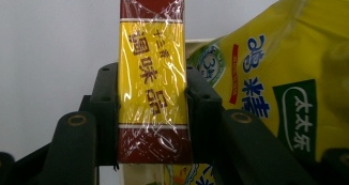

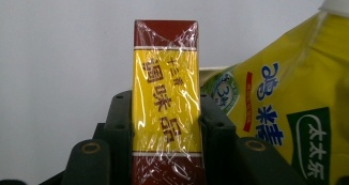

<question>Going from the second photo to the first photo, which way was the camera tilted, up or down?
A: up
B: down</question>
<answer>B</answer>
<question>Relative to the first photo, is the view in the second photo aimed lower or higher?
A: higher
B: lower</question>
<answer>A</answer>
